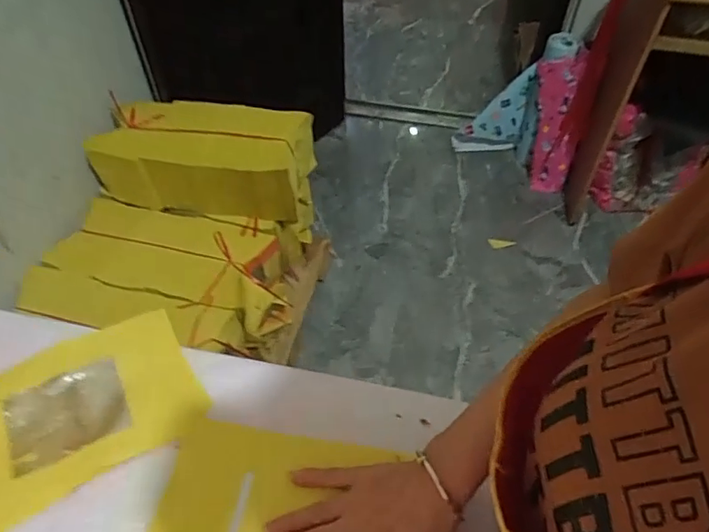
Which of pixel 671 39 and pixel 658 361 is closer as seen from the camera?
pixel 658 361

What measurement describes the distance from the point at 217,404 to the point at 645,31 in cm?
179.0

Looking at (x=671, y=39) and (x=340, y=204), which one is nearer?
(x=671, y=39)

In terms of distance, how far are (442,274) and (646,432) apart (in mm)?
1615

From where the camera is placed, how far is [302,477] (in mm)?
433

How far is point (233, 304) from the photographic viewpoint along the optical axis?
1.16 m

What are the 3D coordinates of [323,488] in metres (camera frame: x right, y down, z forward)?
(-0.025, 0.180, 0.430)

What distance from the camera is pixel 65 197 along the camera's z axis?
1.29m

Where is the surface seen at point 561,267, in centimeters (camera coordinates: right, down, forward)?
(71.7, 0.6, 184.2)

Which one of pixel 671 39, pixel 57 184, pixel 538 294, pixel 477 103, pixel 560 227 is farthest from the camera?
pixel 477 103

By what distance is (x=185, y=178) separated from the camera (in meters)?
1.25

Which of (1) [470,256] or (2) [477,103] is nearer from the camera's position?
(1) [470,256]

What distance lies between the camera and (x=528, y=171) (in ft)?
6.86

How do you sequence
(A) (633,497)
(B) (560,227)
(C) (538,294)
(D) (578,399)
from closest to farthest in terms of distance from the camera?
(A) (633,497)
(D) (578,399)
(C) (538,294)
(B) (560,227)

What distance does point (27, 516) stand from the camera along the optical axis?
45.4 centimetres

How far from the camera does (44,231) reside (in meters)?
1.25

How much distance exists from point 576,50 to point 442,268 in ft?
2.85

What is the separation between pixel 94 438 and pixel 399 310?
1253 millimetres

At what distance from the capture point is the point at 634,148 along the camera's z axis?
185.0 centimetres

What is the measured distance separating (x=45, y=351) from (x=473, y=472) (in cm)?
44.1

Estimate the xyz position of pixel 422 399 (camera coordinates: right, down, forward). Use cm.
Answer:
(6.8, 13.2, 52.8)

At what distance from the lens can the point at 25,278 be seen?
1.24 m

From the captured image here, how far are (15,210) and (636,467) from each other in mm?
1347
